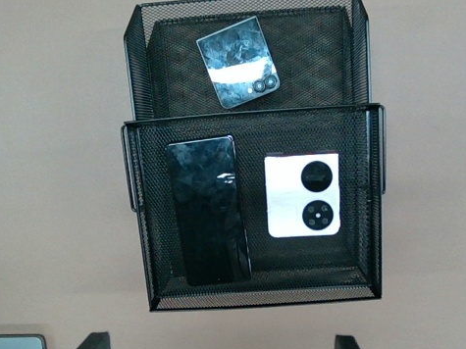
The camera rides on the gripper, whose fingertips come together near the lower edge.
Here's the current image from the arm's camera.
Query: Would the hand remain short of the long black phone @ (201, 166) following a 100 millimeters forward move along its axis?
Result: yep
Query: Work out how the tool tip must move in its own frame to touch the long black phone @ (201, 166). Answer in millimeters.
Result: left 37, up 72, forward 234
